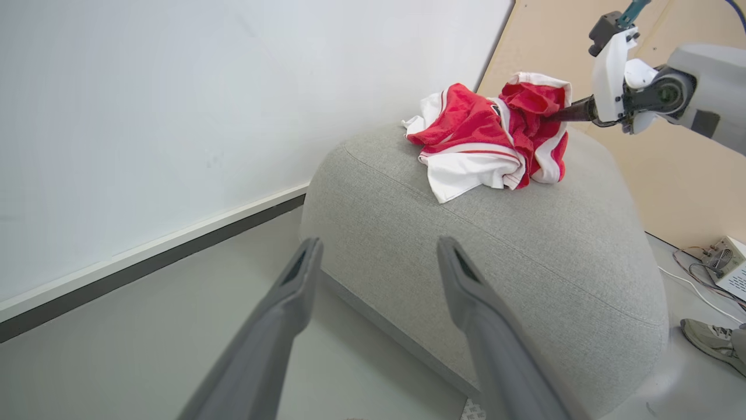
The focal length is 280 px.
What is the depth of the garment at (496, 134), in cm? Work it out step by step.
True size: about 19.5 cm
Edges: (422, 148), (564, 122)
Size in the image = sqrt((564 - 422)^2 + (148 - 122)^2) = 144 px
Distance = focal length * true size / size in the image = 280 * 19.5 / 144 = 37.9 cm
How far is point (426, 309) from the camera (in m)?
0.42
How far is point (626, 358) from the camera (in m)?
0.32
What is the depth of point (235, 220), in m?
0.64
